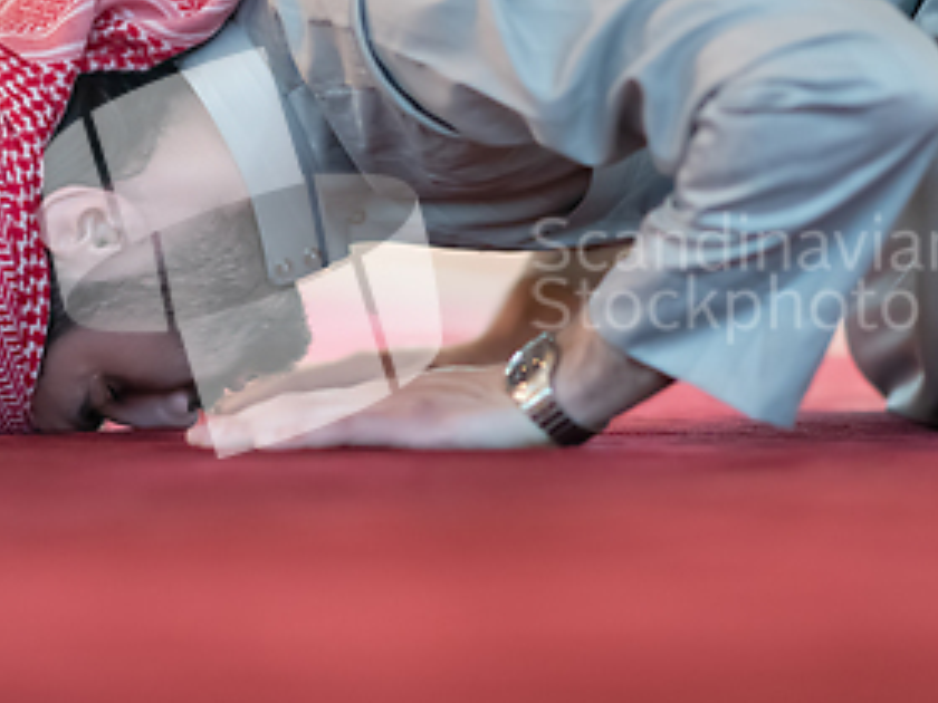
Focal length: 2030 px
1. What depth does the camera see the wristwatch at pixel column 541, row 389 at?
100.1 centimeters
